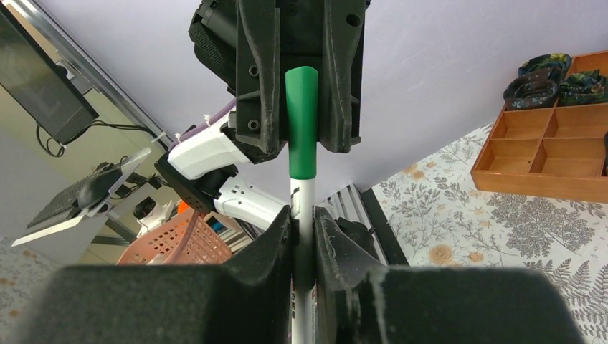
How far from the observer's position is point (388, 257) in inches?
22.92

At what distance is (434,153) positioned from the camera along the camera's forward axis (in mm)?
723

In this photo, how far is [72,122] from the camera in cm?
55.5

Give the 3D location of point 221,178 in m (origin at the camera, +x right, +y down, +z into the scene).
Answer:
(-0.144, 0.004, 0.519)

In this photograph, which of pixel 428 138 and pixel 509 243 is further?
pixel 428 138

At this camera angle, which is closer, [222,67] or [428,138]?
[222,67]

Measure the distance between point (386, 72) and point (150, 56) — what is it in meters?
0.489

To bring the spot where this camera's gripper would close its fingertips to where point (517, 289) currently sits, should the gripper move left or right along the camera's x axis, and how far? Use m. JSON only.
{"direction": "right", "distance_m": 0.023}

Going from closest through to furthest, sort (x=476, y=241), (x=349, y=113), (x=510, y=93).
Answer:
(x=349, y=113) < (x=476, y=241) < (x=510, y=93)

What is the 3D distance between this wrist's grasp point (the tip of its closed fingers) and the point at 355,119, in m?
0.067

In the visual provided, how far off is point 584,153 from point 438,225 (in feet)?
0.827

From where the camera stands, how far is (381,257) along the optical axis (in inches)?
23.30

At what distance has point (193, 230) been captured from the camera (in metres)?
0.739

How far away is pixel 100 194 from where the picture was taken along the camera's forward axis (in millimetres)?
548

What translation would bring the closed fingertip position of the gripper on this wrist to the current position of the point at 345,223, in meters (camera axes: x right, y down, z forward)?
(0.061, 0.058, 0.341)

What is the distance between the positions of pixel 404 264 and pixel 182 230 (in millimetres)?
617

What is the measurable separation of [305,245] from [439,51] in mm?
673

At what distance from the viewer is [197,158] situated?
0.443 meters

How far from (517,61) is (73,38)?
0.923 m

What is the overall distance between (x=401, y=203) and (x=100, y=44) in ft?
2.245

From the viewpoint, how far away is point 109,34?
0.589 meters

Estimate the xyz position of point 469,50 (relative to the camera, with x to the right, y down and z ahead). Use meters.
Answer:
(0.350, -0.270, 0.663)

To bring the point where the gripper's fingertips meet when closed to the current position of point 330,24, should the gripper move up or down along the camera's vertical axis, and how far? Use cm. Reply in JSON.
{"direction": "up", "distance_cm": 9.2}

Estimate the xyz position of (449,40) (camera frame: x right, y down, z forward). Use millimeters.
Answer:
(302, -286, 649)

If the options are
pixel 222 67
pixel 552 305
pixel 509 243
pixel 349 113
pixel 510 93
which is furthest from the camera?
pixel 510 93

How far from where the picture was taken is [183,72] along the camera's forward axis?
0.636 meters

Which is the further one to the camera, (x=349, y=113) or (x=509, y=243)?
(x=509, y=243)
